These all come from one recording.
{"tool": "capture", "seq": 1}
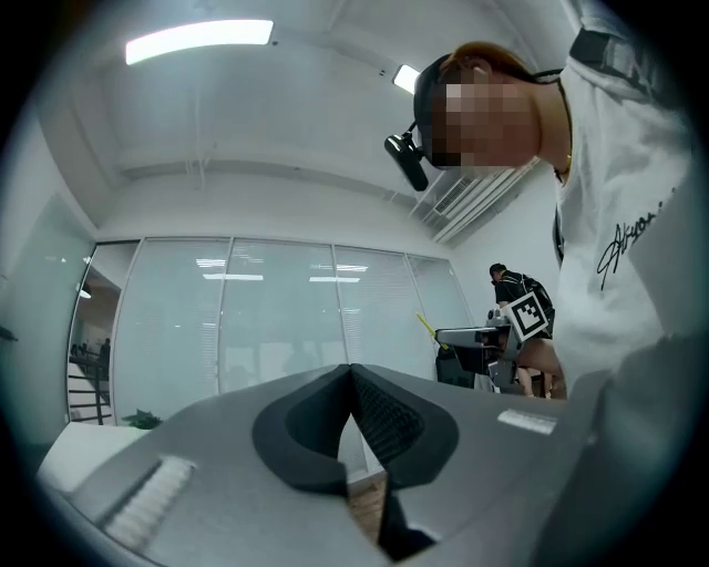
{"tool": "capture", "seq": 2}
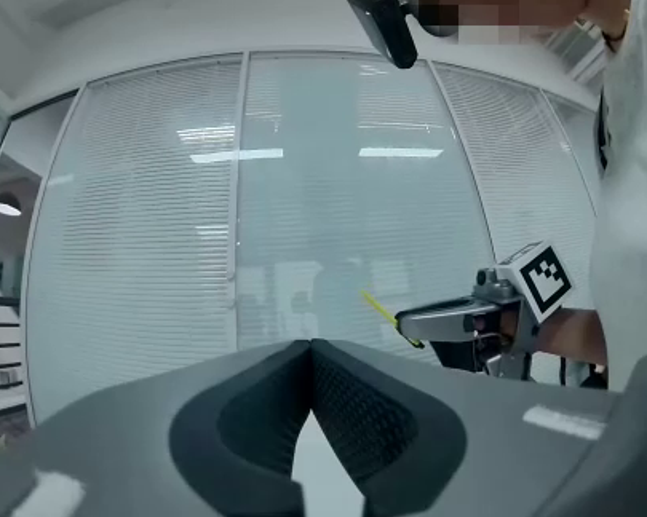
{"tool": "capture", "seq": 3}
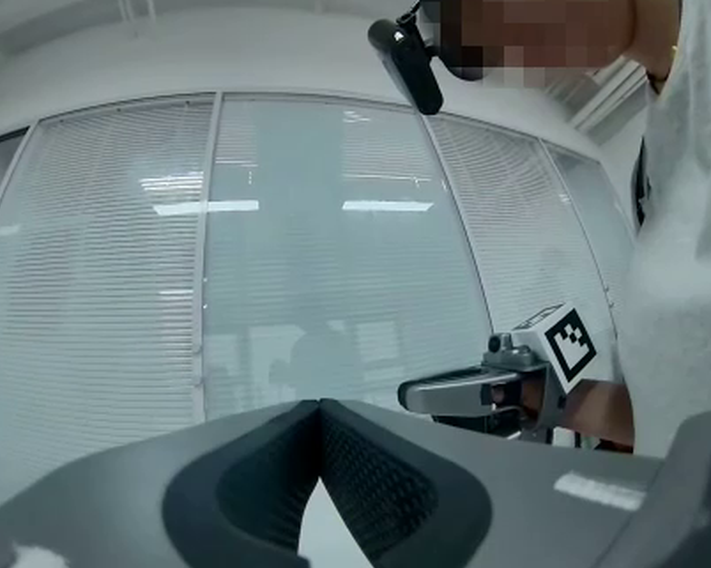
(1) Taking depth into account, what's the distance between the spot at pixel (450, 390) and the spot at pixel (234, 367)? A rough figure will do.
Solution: It comes to 0.7 m.
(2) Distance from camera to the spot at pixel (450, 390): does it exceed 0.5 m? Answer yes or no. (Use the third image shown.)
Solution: No.
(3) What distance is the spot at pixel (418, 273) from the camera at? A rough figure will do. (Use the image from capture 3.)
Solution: Somewhere near 1.0 m.
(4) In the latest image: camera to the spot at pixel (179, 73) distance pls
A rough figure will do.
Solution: I'd estimate 1.0 m.
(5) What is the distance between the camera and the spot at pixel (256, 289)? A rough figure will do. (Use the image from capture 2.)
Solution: About 0.8 m.
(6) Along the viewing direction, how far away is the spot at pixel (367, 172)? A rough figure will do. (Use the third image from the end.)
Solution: Depth: 2.2 m.
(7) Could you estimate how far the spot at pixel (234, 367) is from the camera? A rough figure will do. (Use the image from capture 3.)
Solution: 0.7 m or so.
